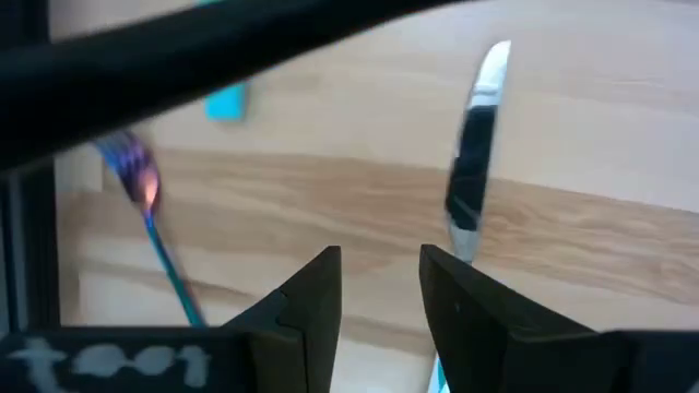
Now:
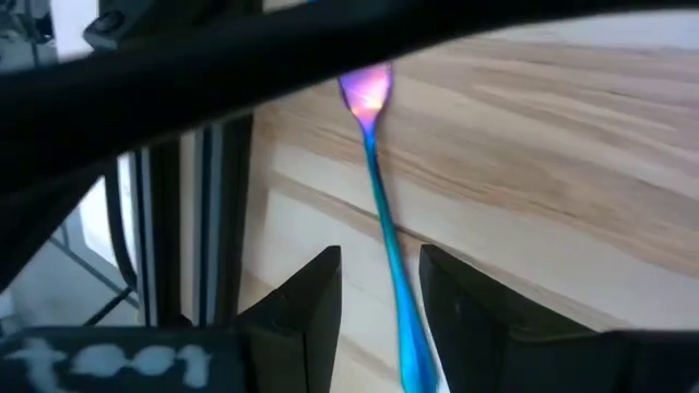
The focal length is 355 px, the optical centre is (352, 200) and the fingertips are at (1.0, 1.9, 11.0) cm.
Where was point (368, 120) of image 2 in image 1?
[147, 209]
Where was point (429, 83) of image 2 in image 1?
[186, 181]
